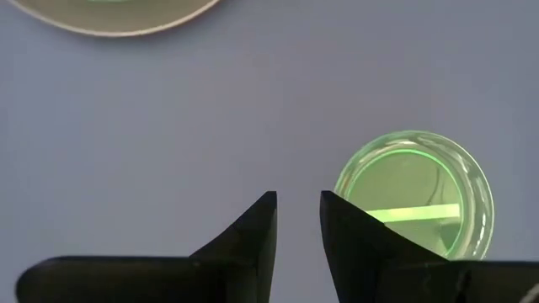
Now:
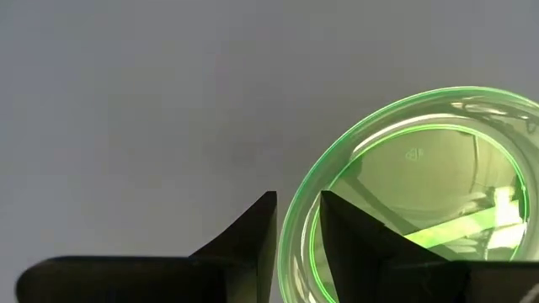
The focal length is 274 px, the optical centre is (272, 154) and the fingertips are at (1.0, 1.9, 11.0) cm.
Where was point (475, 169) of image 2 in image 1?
[436, 182]
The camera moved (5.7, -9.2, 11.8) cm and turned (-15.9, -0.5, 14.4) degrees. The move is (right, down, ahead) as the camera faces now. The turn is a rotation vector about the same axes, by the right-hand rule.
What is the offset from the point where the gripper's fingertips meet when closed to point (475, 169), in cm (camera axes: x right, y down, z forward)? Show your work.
Same point in image 1: (436, 182)
Lens distortion: small
Corrected for the turn = (436, 182) rotated by (15.9, 0.5, -14.4) degrees = (437, 62)
Disparity in y = 62 - 169 = -107 px
Pixels from centre = 62 - 154 = -92 px
Depth = (focal length * move down - pixels from centre * move ahead) / disparity = (274 * (-9.2) - (-92) * 11.8) / (-107) = (-2520.8 - (-1085.6)) / (-107) = -1435.2 / (-107) = 13.4 cm
Right of the camera ~ 10.1 cm
Down from the camera ~ 0.8 cm
Offset = (right, down, depth) - fingertips = (10.1, 0.8, 13.4) - (1.0, 1.9, 11.0) = (9.1, -1.1, 2.4) cm
Would the fingertips close on that exact spot? no
